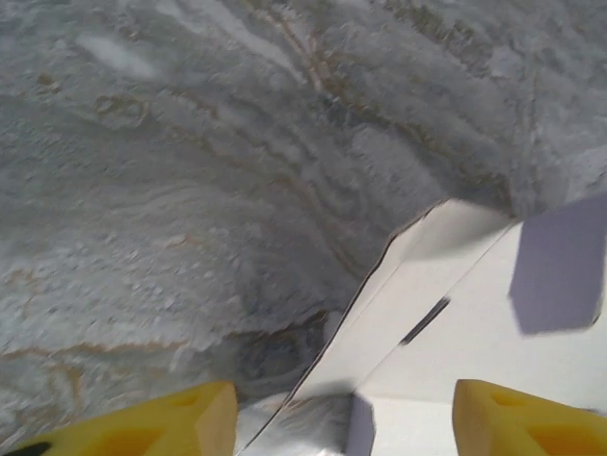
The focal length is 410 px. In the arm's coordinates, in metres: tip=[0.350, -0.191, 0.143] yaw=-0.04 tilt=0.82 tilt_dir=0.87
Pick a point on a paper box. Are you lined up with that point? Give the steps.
Paper box: pixel (538, 306)
Where the gripper would land if lowered straight down: (201, 359)
Gap right in the image ≈ 0.075 m
Gap up in the image ≈ 0.024 m
Image right, in the arm's axes = (cos(yaw), sin(yaw)) = (cos(-0.04), sin(-0.04)) = (0.999, -0.040)
Image up, in the arm's axes = (-sin(yaw), cos(yaw)) = (0.040, 0.999)
Move = gap right × image right + gap up × image up = 0.075 × (0.999, -0.040) + 0.024 × (0.040, 0.999) = (0.076, 0.021) m
Goal = tip + move = (0.350, -0.191) + (0.076, 0.021) = (0.426, -0.170) m
Distance to move = √(0.076² + 0.021²) = 0.079 m
Lined up (within 0.02 m)? 0.079 ≥ 0.02, so no
